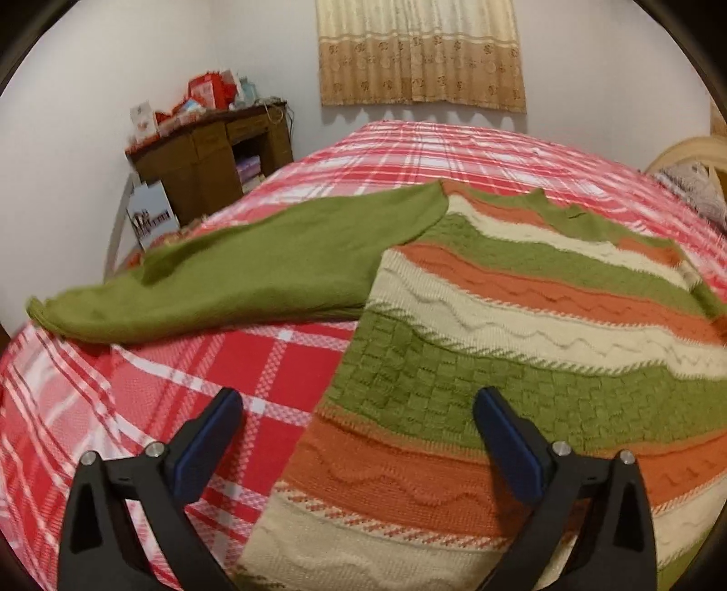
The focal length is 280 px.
Tell me the distance between the camera and the surface at (451,413). Tell me briefly. It's roughly 9.7 cm from the lens.
Of the two, the surface at (426,405) and the surface at (150,337), which is closest to the camera? Tell me briefly. The surface at (426,405).
the surface at (193,312) vs the surface at (393,89), which is further away
Tell me briefly. The surface at (393,89) lies farther out.
